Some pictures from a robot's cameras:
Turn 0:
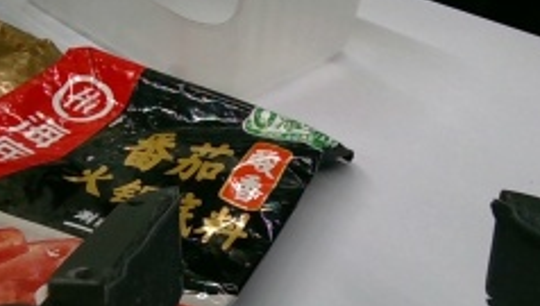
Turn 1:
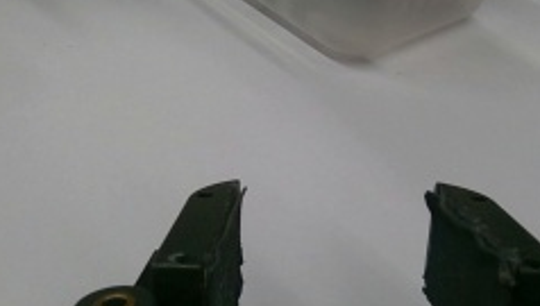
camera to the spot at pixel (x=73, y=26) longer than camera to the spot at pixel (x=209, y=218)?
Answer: yes
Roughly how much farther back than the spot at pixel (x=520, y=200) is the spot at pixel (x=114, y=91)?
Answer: around 0.035m
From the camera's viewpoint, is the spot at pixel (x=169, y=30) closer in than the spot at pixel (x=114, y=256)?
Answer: no
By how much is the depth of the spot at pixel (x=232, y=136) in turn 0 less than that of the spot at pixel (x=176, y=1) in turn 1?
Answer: 0.092m
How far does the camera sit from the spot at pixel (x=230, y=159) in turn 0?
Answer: around 0.199m
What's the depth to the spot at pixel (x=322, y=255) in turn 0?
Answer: around 0.198m
